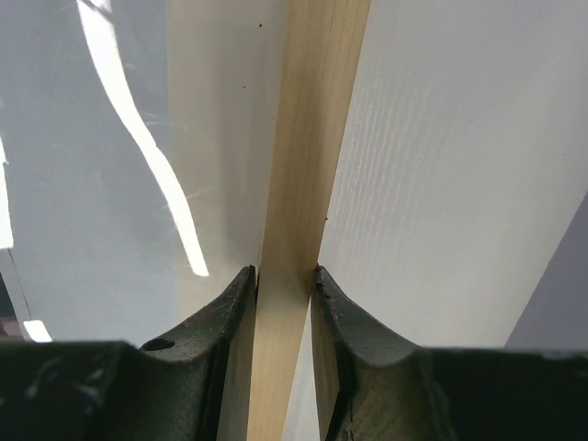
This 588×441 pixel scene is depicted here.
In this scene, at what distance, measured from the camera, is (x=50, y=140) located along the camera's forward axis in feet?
0.391

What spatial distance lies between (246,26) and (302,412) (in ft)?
0.705

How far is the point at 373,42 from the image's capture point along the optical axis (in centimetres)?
12.3

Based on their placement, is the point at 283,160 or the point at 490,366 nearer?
the point at 490,366

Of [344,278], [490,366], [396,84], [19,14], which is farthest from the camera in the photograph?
[344,278]

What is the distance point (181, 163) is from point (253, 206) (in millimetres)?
32

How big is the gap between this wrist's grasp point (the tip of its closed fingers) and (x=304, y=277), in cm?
1.6

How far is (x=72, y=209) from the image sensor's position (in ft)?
0.435

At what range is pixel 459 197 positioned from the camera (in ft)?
0.538

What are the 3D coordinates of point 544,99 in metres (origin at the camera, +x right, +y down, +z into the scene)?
(0.103, -0.051, 0.146)

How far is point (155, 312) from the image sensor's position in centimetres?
16.4

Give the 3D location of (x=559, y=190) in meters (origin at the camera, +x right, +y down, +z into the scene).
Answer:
(0.129, -0.016, 0.173)

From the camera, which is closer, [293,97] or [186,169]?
[293,97]

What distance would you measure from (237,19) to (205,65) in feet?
0.057

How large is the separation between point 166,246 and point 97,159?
0.043m

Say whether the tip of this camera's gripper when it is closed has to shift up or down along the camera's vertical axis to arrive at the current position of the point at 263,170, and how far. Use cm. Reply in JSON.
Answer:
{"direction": "up", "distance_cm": 4.1}

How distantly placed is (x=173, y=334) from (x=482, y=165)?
14.4cm

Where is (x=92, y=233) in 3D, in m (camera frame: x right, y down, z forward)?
(-0.078, 0.004, 0.139)

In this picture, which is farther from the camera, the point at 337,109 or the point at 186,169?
the point at 186,169

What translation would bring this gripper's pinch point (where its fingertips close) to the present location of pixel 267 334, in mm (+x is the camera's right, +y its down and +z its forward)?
(-7, 24, -6)

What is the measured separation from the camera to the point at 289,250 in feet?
0.425

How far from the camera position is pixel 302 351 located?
0.193 meters

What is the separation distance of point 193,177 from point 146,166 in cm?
1.7

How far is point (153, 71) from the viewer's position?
0.115 meters

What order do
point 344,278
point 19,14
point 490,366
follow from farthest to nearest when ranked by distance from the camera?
point 344,278 > point 19,14 > point 490,366

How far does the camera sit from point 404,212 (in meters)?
0.162

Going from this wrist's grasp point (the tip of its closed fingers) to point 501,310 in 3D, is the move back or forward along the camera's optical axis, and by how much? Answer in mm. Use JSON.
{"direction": "forward", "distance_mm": 63}
